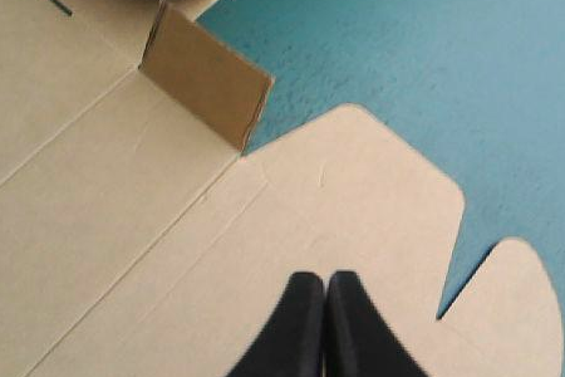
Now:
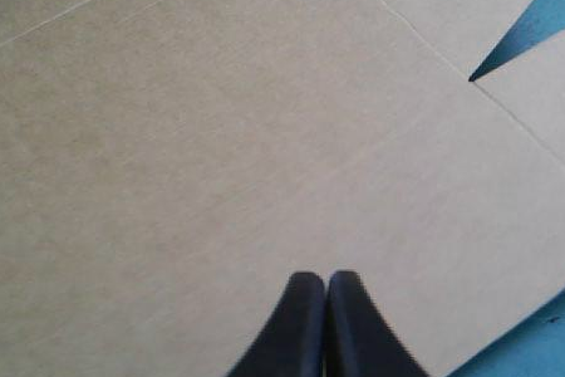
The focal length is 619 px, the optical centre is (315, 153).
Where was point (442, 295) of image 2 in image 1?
out of view
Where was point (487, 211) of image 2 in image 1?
out of view
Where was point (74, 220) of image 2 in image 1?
out of view
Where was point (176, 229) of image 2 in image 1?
out of view
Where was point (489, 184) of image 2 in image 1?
out of view
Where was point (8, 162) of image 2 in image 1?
out of view
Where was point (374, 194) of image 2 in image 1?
out of view
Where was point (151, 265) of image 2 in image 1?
out of view
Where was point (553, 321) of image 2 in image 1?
out of view
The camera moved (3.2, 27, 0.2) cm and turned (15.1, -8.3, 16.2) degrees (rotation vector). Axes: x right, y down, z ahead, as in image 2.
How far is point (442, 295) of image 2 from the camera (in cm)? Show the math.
Match in image 1: out of view, so can't triangulate
Depth ≈ 24.2 cm
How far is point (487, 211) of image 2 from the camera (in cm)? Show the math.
Match in image 1: out of view, so can't triangulate
Depth ≈ 25.6 cm
